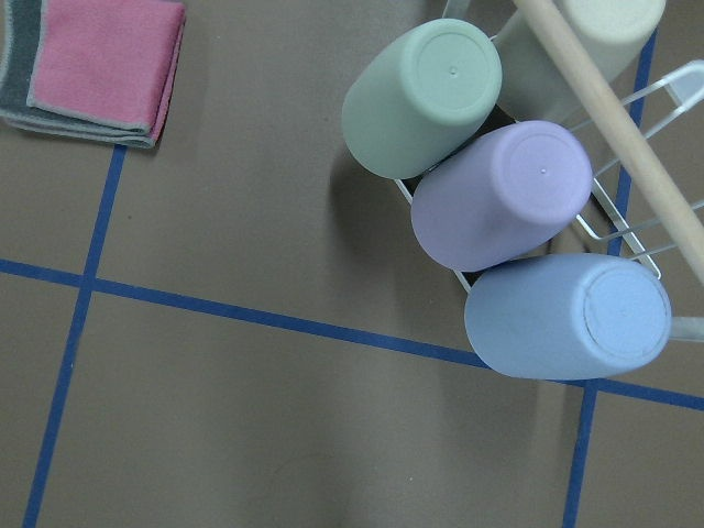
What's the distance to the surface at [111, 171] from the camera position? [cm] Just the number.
40.0
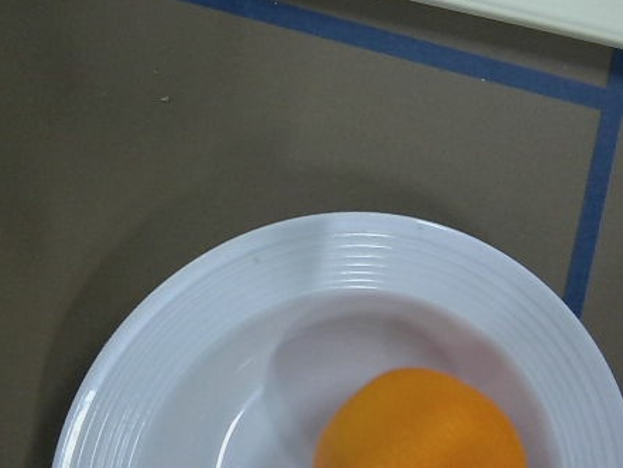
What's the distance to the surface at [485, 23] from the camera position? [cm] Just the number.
28.4
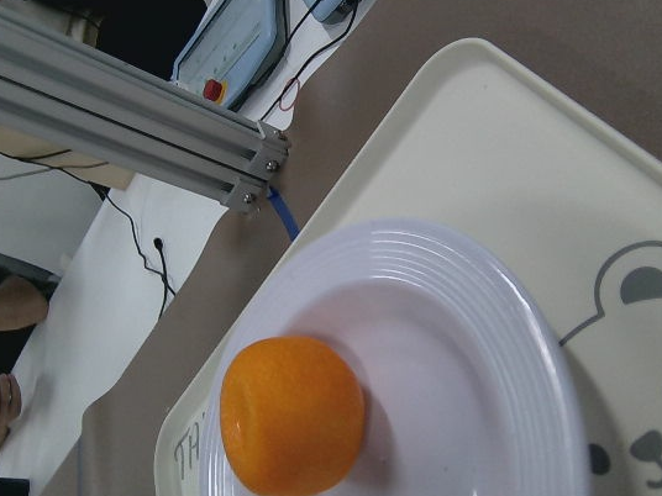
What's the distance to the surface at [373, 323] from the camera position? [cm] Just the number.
26.7
